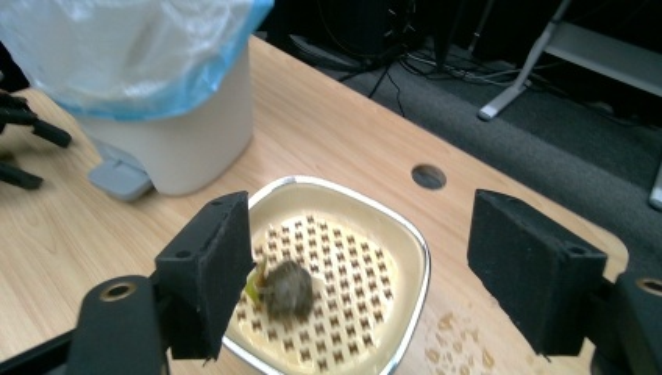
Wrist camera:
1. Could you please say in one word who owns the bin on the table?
Unknown.
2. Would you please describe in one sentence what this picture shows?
Two black gripper fingers are open above a wooden table with a cream-coloured container holding a small dark lump, a lined pedal bin nearby, and some wet spots on the tabletop.
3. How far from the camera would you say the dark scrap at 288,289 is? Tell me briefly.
Somewhere near 224 mm.
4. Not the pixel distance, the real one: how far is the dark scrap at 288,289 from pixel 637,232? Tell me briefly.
Approximately 1640 mm.
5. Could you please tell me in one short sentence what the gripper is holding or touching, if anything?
The gripper doesn't appear to be holding anything.
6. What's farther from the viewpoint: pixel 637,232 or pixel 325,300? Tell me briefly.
Looks like pixel 637,232.
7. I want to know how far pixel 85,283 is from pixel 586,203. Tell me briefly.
Roughly 1671 mm.
